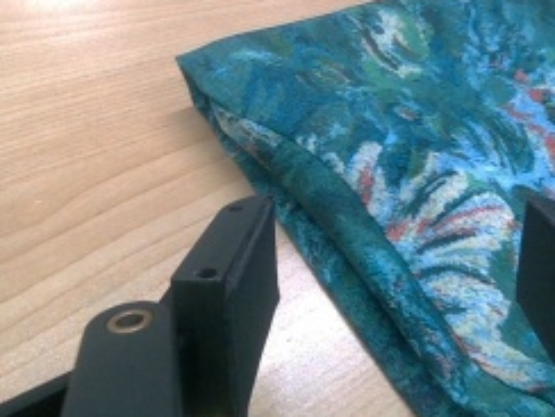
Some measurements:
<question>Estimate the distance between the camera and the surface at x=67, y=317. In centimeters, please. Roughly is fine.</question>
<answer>approximately 14 cm</answer>
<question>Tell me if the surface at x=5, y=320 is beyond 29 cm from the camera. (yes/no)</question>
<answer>no</answer>
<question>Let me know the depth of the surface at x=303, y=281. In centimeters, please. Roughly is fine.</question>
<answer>approximately 15 cm</answer>
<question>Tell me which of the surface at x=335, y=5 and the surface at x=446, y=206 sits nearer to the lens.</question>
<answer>the surface at x=446, y=206</answer>
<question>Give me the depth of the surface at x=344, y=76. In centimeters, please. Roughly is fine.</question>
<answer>approximately 19 cm</answer>
